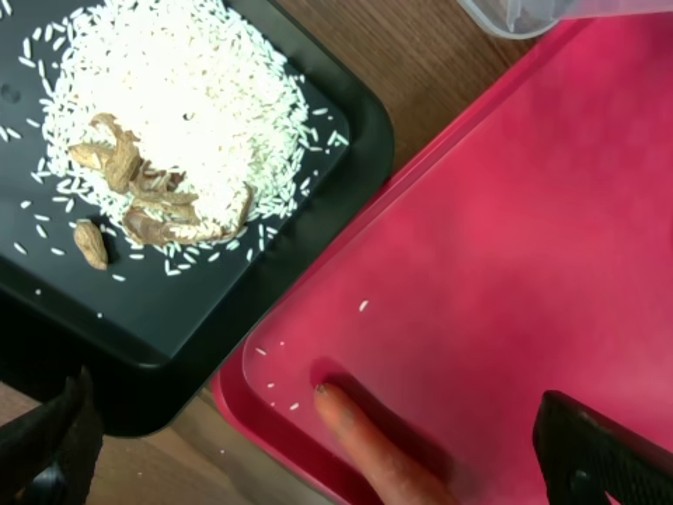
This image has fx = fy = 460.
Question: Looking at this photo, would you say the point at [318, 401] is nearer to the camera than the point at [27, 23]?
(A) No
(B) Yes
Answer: (A)

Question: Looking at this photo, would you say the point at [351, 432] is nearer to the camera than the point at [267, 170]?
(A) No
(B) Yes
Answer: (A)

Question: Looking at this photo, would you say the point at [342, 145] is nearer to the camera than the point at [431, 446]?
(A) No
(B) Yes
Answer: (B)

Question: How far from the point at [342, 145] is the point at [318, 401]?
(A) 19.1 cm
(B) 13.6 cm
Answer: (B)

